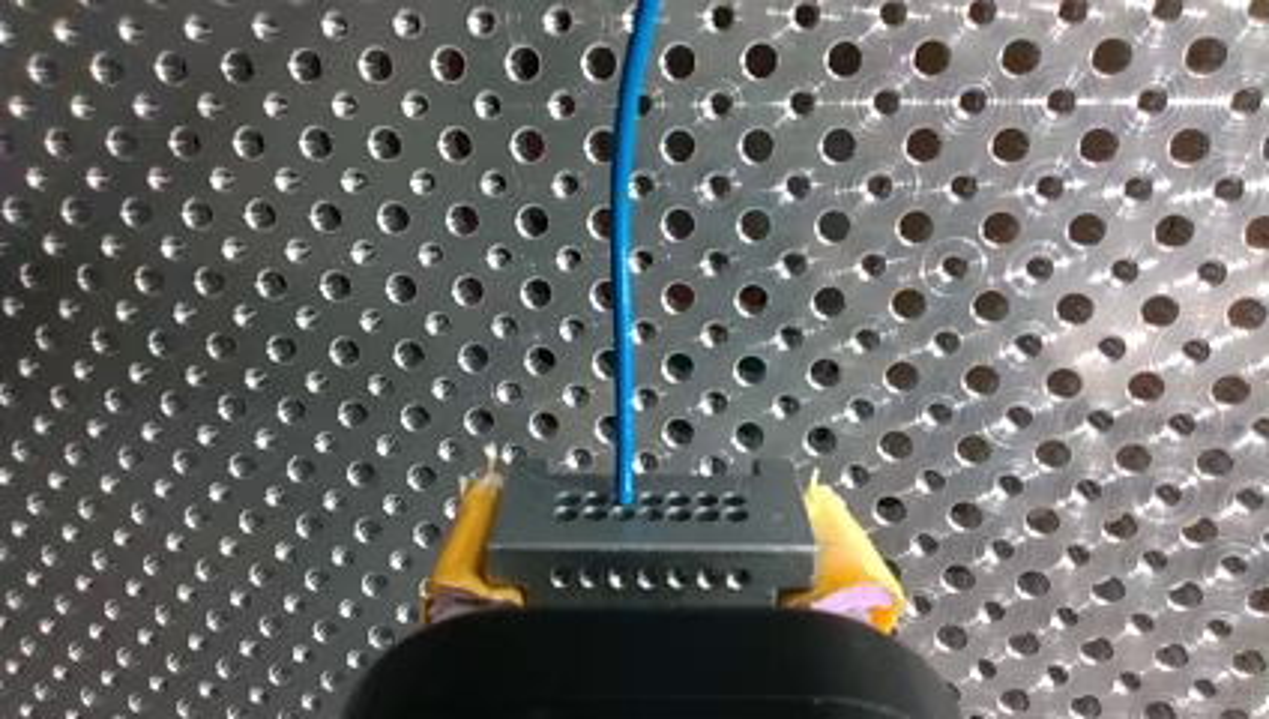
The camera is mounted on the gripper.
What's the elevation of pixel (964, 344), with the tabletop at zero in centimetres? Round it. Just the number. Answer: 0
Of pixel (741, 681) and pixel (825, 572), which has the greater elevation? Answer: pixel (741, 681)
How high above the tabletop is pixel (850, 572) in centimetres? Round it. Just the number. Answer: 13
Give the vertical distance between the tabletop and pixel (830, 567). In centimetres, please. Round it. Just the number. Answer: 13
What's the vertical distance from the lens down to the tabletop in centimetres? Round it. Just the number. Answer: 24
